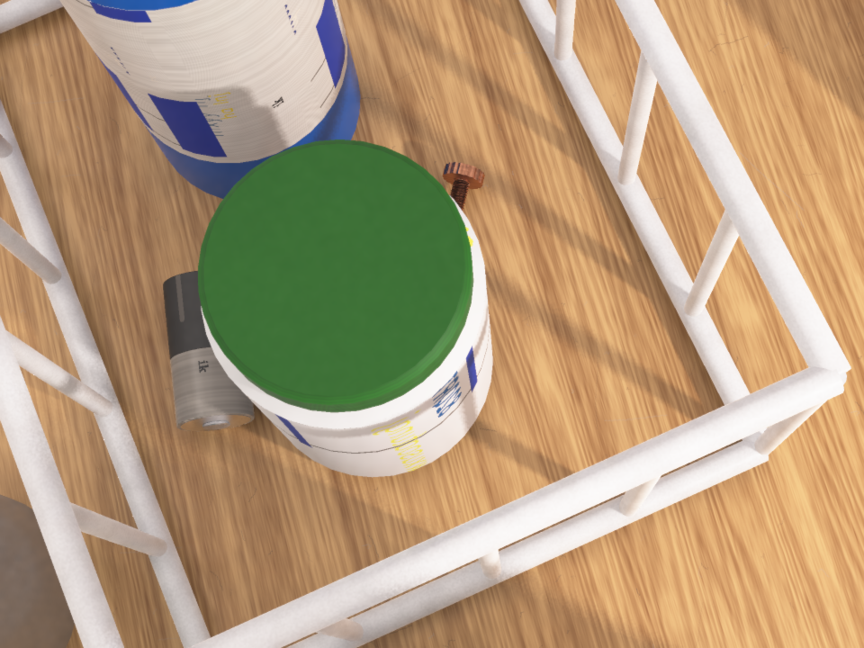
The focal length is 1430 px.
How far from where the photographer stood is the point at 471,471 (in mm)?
481

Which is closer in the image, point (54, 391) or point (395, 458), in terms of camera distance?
point (395, 458)

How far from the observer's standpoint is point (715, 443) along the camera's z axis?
0.36m

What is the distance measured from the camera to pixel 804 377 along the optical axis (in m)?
0.36

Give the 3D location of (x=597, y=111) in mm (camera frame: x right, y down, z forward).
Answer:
(58, -74, 498)

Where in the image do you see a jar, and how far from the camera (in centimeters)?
(350,305), 37.4 centimeters

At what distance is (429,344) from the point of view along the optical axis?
37.0 cm

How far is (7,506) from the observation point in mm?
450

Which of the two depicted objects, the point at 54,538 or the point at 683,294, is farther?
the point at 683,294

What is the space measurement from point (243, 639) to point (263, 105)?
16.7 cm

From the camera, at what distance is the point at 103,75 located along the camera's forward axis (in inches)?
20.66

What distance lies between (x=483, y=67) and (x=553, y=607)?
0.19m

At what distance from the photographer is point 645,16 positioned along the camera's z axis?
1.258ft

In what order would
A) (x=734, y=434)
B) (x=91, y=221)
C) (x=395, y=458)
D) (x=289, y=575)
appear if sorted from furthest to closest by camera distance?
(x=91, y=221) → (x=289, y=575) → (x=395, y=458) → (x=734, y=434)

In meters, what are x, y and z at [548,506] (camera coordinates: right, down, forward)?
(0.029, 0.045, 0.353)

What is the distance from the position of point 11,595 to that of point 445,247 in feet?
0.54

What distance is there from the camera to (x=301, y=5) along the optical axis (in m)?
0.41

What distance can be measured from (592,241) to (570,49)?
68mm
